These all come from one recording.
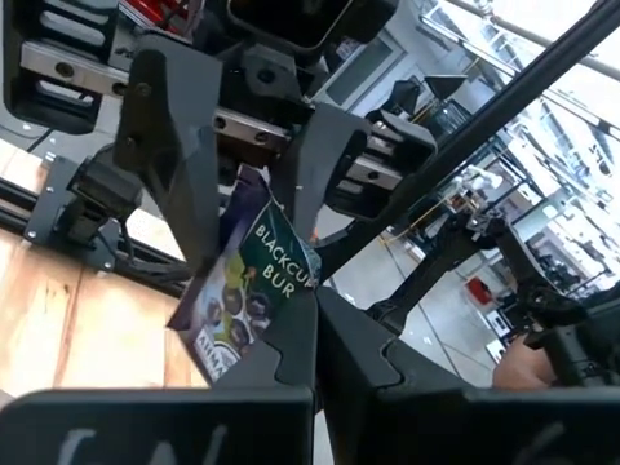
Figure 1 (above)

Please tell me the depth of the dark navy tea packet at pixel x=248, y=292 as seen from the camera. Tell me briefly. 0.110 meters or so.
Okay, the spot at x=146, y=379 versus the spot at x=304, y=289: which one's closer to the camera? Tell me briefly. The spot at x=304, y=289, it seems.
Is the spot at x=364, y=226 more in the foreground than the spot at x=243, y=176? No.
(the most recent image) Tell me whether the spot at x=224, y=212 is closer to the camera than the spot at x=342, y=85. Yes.
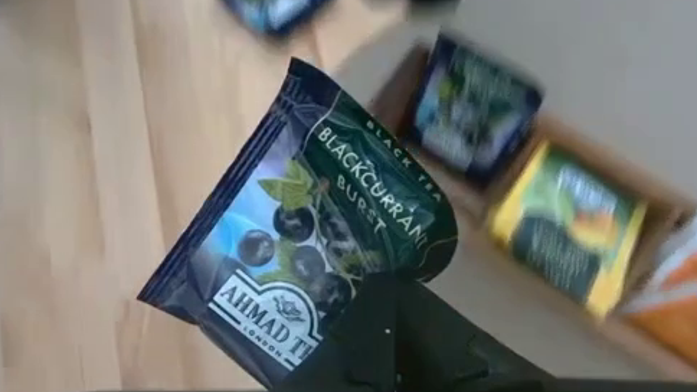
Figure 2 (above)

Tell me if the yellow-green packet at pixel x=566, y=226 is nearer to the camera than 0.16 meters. No.
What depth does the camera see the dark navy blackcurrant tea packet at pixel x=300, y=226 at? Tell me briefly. I'd say 0.115 meters.
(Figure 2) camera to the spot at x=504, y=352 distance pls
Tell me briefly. Around 0.068 meters.
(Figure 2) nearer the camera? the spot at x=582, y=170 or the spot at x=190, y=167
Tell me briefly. Closer: the spot at x=582, y=170
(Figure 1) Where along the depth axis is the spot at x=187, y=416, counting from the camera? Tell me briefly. Close to 0.034 meters.
